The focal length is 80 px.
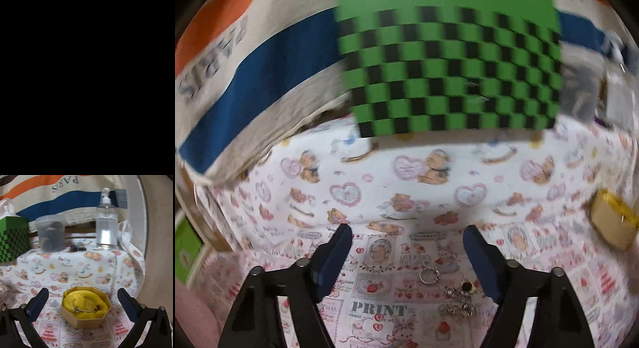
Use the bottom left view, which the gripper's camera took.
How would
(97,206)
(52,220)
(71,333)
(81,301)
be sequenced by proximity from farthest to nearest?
(97,206)
(81,301)
(52,220)
(71,333)

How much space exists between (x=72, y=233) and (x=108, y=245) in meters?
0.134

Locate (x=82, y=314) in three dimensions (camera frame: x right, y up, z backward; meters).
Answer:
(-0.006, -0.111, -0.145)

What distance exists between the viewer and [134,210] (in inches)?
8.07

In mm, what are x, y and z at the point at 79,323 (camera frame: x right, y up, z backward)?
(-13, -120, -125)

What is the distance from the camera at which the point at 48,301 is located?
0.704 feet

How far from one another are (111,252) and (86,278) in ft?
0.322

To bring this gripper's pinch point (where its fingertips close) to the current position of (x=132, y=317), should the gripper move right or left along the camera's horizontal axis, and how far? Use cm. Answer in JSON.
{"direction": "right", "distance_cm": 5.1}

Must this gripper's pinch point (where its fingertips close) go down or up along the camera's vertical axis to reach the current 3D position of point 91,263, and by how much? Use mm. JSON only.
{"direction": "up", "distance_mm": 36}

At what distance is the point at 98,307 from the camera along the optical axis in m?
0.184

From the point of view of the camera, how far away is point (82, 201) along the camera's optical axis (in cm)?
20.9

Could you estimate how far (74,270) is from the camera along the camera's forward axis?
0.208 meters

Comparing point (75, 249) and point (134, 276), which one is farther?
point (134, 276)

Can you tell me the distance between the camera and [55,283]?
22.3cm

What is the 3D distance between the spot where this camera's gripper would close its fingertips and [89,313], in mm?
74

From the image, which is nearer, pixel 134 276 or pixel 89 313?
pixel 89 313

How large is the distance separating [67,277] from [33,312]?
0.168 m

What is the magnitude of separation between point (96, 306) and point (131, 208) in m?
0.329

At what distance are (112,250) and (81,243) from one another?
0.114m

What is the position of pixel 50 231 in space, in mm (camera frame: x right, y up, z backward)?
(-94, 80, -186)

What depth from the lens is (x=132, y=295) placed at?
0.262 m

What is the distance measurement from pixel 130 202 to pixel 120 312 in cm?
35.2

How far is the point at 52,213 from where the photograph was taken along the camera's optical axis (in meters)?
0.238

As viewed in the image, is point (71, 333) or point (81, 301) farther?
point (81, 301)

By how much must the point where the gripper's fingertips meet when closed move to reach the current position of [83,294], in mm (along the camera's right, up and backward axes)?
(-5, -53, -91)

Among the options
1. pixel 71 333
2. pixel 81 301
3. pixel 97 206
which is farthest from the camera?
pixel 97 206

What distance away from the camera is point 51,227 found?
18.3 cm
